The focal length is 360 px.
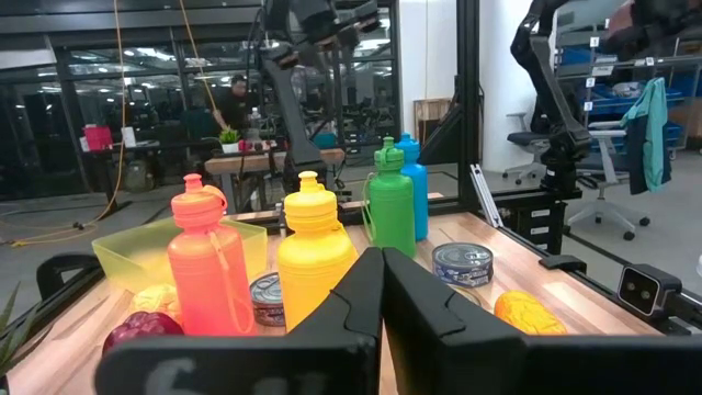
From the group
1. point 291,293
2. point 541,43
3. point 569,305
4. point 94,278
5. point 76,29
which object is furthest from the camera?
point 76,29

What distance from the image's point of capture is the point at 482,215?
0.77 metres

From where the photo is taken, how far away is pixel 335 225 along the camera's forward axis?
1.052 feet

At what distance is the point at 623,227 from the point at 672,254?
41.9cm

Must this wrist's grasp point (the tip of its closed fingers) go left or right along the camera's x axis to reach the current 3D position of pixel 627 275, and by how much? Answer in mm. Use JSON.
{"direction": "right", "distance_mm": 313}

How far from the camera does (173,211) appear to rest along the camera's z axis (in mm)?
346

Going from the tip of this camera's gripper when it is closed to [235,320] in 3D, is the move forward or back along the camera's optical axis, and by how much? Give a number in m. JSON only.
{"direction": "forward", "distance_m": 0.262}

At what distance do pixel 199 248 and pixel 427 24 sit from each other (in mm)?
4574

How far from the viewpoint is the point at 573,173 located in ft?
2.67

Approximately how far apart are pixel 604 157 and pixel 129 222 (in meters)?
4.29

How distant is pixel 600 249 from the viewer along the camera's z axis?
7.724 feet

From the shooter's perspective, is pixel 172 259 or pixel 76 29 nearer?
pixel 172 259

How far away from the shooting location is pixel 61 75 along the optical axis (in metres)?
3.87

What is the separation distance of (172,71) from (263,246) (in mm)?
4186

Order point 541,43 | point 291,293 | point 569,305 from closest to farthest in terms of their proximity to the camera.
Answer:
1. point 291,293
2. point 569,305
3. point 541,43

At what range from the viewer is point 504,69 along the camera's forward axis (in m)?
3.67

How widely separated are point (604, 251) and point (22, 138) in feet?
18.84

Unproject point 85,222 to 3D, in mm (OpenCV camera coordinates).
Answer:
(-2880, 224, 3770)

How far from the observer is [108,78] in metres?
3.93

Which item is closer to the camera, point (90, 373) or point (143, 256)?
point (90, 373)

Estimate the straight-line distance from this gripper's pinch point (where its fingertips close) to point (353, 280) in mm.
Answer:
31

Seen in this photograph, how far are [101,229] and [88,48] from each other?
2019 mm

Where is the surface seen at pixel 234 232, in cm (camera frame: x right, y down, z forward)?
(-12.7, 3.3, 37.9)

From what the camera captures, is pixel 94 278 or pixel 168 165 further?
pixel 168 165

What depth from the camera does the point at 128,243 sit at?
63.4 centimetres

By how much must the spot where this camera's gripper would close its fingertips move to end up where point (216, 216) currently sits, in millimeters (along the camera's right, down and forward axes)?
(-147, -4, 245)

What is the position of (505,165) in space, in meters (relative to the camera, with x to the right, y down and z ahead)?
(1.678, -0.400, 3.919)
